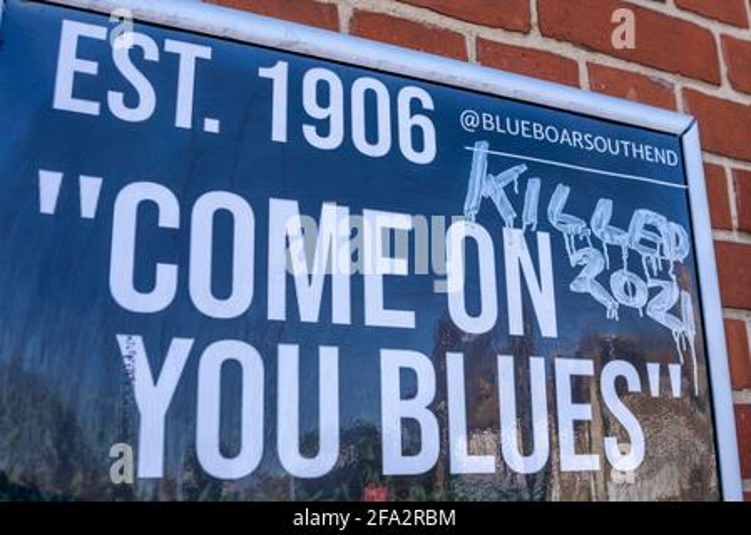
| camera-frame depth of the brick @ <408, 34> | 0.912 m |
